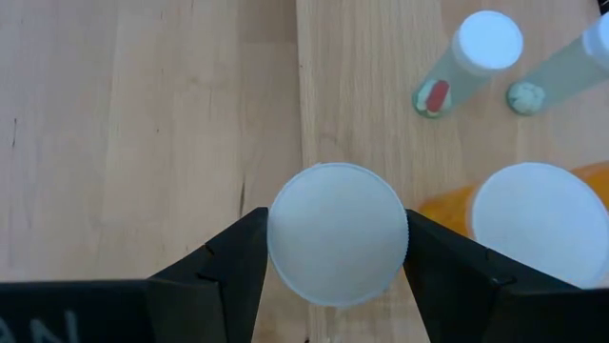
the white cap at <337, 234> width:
44 millimetres
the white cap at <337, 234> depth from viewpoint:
96 millimetres
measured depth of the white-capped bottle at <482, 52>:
123 millimetres
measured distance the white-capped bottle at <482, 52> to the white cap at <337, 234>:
96 millimetres
